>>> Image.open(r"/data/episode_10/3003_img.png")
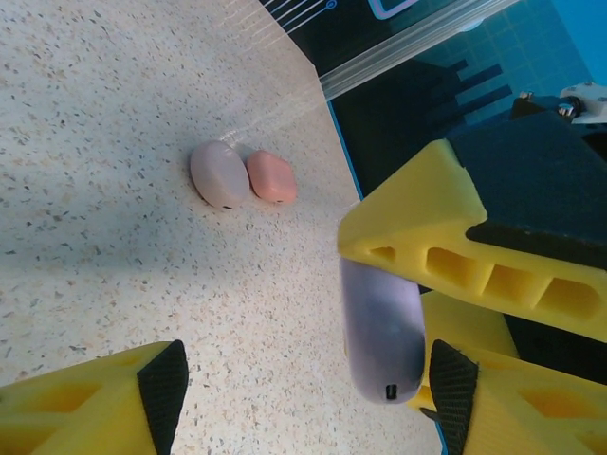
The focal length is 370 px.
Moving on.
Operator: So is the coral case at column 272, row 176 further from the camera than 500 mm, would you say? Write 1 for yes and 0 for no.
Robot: 0
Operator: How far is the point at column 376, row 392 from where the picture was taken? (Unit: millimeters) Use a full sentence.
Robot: Seen from the camera, the point at column 376, row 392 lies at a depth of 93 mm.
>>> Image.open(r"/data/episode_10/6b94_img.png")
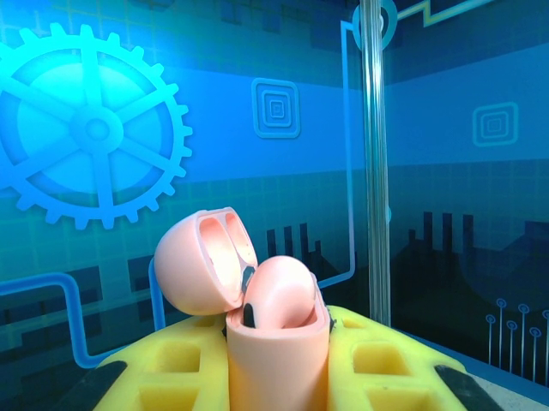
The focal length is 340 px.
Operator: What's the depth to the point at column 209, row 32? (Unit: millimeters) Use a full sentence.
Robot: The camera is separated from the point at column 209, row 32 by 579 mm.
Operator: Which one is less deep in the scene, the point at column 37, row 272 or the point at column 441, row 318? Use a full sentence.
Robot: Of the two, the point at column 37, row 272 and the point at column 441, row 318, the one nearest the camera is the point at column 37, row 272.
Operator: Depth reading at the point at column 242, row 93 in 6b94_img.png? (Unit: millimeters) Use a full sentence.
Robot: Relative to the camera, the point at column 242, row 93 in 6b94_img.png sits at a depth of 622 mm.
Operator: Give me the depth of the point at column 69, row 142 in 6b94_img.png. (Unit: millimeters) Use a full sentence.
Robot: Seen from the camera, the point at column 69, row 142 in 6b94_img.png lies at a depth of 463 mm.
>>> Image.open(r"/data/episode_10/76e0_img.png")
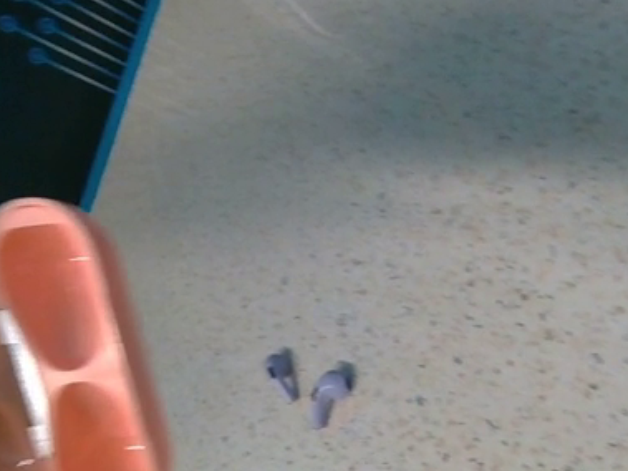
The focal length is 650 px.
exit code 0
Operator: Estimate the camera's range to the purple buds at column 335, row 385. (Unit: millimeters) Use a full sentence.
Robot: The estimated depth of the purple buds at column 335, row 385 from the camera is 324 mm.
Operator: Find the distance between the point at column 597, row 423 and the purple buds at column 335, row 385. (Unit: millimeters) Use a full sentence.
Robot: A string stretched from the point at column 597, row 423 to the purple buds at column 335, row 385 would measure 133 mm.
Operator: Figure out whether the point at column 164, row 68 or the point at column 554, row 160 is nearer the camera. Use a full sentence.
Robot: In this photo, of the point at column 554, row 160 and the point at column 164, row 68, the one closer to the camera is the point at column 554, row 160.
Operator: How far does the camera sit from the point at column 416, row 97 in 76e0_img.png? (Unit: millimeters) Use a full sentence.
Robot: The distance between the lens and the point at column 416, row 97 in 76e0_img.png is 364 mm.
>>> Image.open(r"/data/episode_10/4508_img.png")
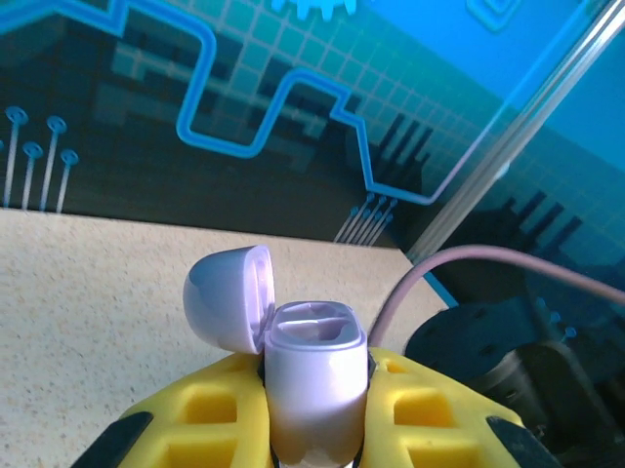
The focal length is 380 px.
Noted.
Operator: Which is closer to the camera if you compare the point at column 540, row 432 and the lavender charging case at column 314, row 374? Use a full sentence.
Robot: Depth-wise, of the point at column 540, row 432 and the lavender charging case at column 314, row 374, the nearer is the lavender charging case at column 314, row 374.
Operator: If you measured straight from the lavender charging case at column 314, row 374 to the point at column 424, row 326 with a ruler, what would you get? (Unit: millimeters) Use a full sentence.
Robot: Going straight from the lavender charging case at column 314, row 374 to the point at column 424, row 326 covers 157 mm.
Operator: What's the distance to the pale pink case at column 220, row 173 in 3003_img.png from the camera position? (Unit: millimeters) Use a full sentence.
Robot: The range from the camera to the pale pink case at column 220, row 173 in 3003_img.png is 243 mm.
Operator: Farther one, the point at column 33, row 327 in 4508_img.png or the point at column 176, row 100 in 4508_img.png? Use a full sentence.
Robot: Between the point at column 33, row 327 in 4508_img.png and the point at column 176, row 100 in 4508_img.png, the object deeper in the scene is the point at column 176, row 100 in 4508_img.png.
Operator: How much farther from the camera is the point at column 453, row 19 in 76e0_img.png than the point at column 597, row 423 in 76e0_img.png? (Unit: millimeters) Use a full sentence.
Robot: Along the optical axis, the point at column 453, row 19 in 76e0_img.png is offset behind the point at column 597, row 423 in 76e0_img.png by 134 mm.
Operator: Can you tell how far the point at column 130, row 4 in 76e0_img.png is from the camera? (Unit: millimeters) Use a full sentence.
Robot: The scene depth at the point at column 130, row 4 in 76e0_img.png is 817 mm.
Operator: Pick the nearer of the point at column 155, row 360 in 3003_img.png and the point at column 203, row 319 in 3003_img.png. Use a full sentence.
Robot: When the point at column 155, row 360 in 3003_img.png and the point at column 203, row 319 in 3003_img.png are compared by distance to the camera, the closer is the point at column 155, row 360 in 3003_img.png.
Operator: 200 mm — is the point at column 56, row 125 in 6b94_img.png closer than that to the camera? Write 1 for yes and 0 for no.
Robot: 0
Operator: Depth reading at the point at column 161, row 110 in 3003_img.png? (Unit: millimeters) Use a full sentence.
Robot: The point at column 161, row 110 in 3003_img.png sits 243 mm from the camera.
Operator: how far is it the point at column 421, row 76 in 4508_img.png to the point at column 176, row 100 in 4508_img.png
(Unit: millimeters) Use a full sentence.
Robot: The Euclidean distance from the point at column 421, row 76 in 4508_img.png to the point at column 176, row 100 in 4508_img.png measures 397 mm.
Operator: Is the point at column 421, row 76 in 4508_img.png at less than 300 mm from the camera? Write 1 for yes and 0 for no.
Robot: 0
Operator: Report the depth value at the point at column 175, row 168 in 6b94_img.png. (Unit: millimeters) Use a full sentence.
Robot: Seen from the camera, the point at column 175, row 168 in 6b94_img.png lies at a depth of 554 mm.
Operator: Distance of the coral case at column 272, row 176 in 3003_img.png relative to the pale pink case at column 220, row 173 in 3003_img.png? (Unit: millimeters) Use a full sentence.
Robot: distance from the pale pink case at column 220, row 173 in 3003_img.png to the coral case at column 272, row 176 in 3003_img.png is roughly 75 mm
